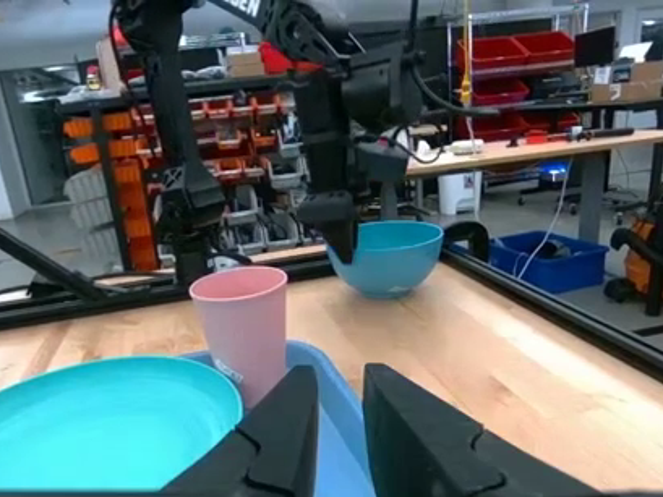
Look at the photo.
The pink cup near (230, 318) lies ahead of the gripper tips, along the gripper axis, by 29.4 cm.
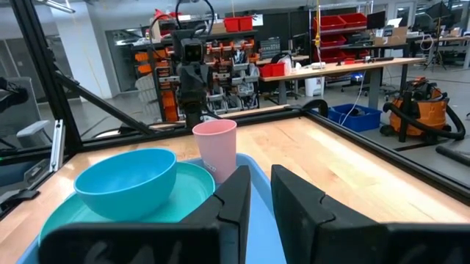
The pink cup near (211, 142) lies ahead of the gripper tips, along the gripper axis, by 29.4 cm.
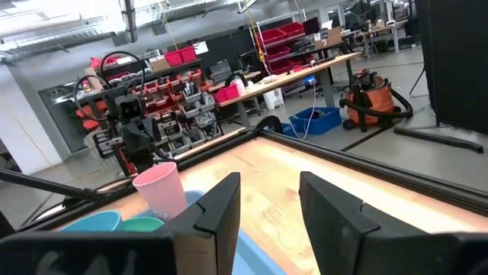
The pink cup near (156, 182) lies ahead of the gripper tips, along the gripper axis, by 27.6 cm.
